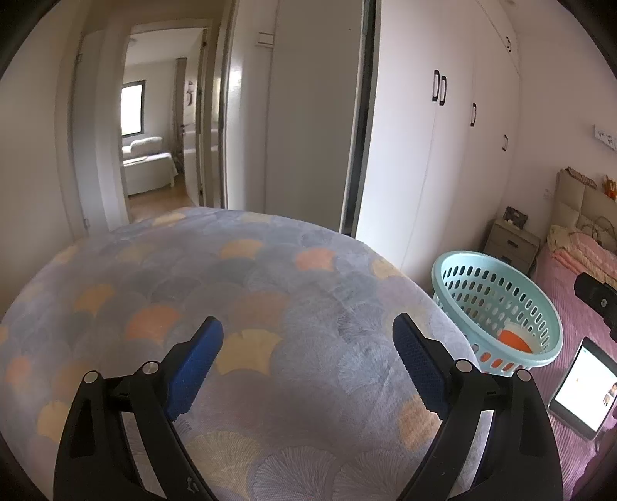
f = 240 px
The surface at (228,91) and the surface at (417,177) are 81.9cm apart.
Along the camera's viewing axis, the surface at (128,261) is 24.0cm out.
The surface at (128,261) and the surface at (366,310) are 29.1cm apart.
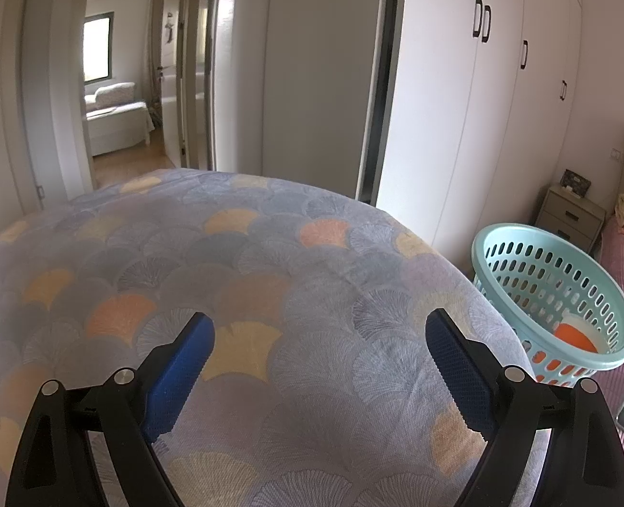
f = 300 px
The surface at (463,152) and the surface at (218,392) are 90.0cm apart.
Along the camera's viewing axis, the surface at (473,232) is 115.9cm out.
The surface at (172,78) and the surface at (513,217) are 282.7cm apart.
